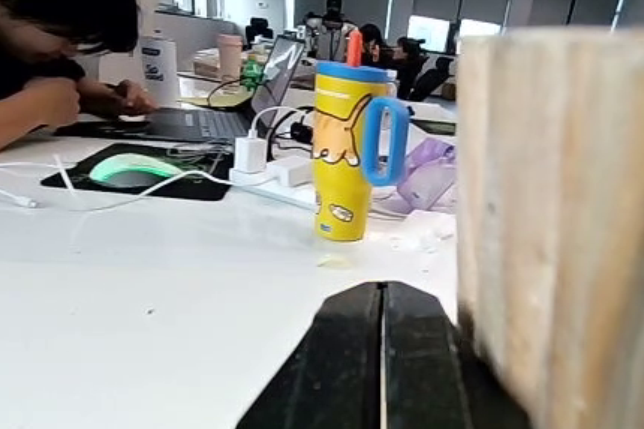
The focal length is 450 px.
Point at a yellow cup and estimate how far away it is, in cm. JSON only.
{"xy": [349, 95], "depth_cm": 50.6}
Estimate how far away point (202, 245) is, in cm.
51.7
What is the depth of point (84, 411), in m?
0.282
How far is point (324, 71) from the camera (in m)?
0.509
